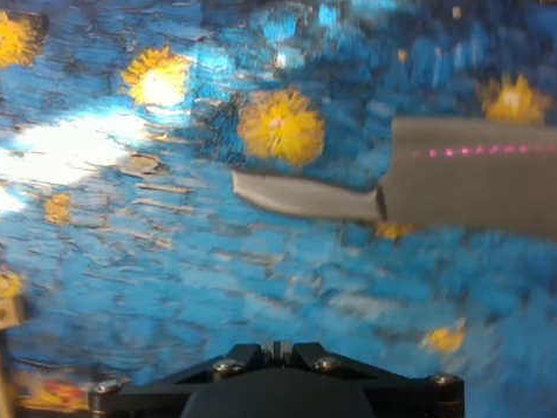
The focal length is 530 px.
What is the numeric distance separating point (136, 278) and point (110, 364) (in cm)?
7.2

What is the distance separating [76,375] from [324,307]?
0.20 metres

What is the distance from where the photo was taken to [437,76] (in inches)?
16.17

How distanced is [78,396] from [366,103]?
325mm

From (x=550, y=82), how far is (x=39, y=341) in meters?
0.45

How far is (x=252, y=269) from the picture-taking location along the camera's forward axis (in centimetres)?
41.9

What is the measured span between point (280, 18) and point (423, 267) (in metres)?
0.23

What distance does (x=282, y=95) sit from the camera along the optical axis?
41.5cm

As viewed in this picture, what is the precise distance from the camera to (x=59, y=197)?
42.3 centimetres

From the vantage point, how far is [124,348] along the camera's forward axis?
1.390 feet

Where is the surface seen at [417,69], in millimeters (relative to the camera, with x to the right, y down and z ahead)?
(108, -109, 411)

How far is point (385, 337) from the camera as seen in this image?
417 millimetres

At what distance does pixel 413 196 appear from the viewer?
41.2cm

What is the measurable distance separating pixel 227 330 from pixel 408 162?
19.5cm

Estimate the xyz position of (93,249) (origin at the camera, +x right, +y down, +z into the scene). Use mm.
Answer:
(-147, 32, 423)

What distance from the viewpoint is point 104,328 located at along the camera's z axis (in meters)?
0.42

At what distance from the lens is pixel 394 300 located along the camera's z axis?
1.365 feet

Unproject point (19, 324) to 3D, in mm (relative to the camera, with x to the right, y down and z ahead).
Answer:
(-205, 92, 425)
